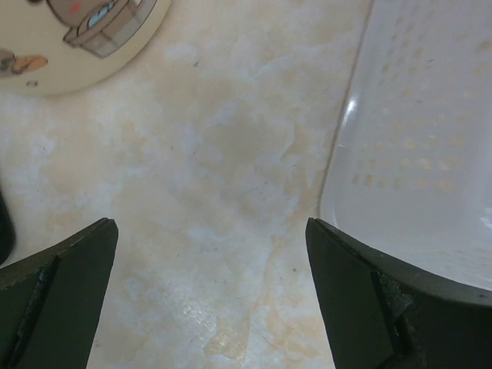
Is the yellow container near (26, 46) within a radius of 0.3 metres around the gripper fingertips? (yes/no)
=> Yes
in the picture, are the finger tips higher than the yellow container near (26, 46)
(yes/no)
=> No.
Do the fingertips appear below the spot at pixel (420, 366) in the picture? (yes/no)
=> No.
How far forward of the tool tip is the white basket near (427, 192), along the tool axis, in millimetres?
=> 58 millimetres.
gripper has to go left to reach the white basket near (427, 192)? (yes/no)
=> No
